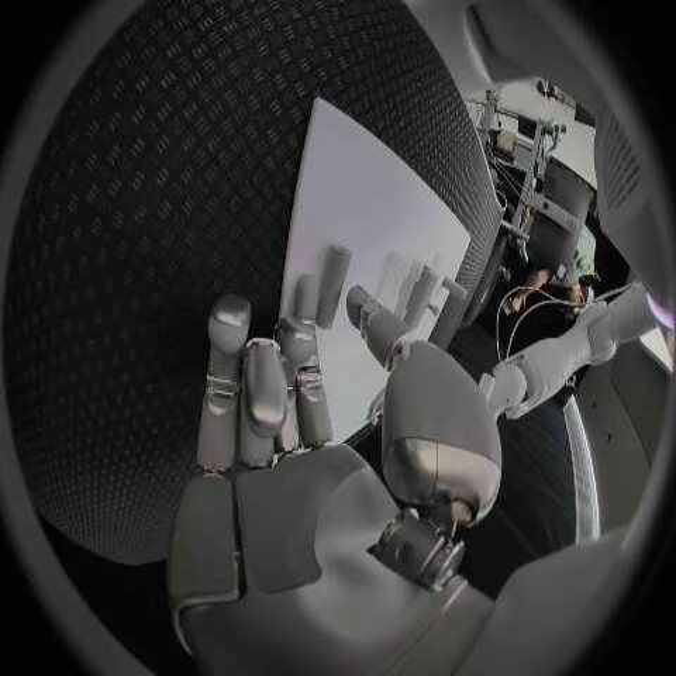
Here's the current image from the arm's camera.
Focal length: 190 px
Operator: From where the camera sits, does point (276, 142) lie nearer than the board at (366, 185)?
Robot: Yes.
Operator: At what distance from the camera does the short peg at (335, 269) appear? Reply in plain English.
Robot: Around 4.9 inches.
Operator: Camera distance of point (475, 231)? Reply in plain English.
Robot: I'd estimate 12.7 inches.
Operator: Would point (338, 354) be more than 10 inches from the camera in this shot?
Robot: No.
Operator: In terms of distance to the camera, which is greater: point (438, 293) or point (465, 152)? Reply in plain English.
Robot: Point (438, 293) lies farther out.
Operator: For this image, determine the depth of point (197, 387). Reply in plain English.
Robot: The depth is 4.6 inches.
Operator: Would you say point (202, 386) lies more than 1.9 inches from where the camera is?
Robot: Yes.
